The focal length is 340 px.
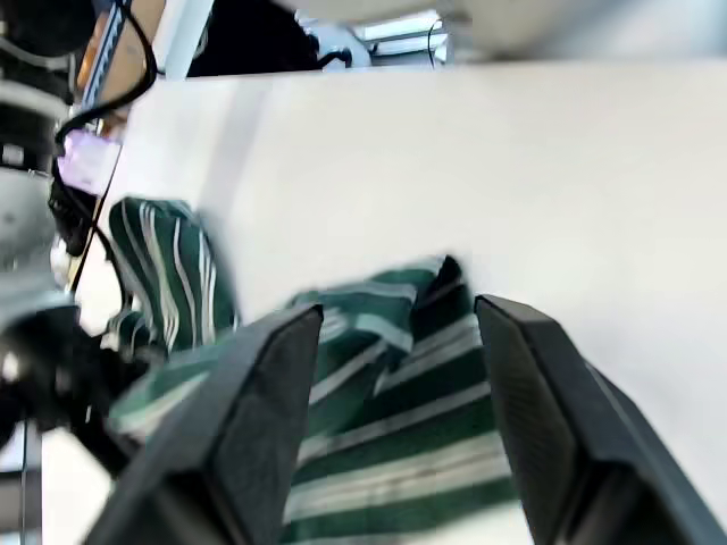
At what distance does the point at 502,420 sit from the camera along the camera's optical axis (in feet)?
0.27

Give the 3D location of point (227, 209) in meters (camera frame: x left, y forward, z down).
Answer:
(0.140, 0.329, -0.080)

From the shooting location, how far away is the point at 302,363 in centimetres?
8.5

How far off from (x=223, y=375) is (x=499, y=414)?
6.4 cm

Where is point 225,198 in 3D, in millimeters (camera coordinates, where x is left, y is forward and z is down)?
(145, 335, -92)

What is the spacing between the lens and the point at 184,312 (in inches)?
12.04

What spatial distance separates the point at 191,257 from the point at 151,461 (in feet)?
0.98

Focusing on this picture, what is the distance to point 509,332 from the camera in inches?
2.93

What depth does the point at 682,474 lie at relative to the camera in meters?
0.05

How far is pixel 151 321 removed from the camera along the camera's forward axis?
334mm

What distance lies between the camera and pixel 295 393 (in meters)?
0.08

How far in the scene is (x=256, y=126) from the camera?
325 millimetres

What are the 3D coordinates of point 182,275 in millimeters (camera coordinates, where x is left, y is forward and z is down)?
(175, 314, -16)

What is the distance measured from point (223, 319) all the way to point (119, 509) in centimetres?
25.6

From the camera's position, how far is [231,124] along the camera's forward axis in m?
0.35
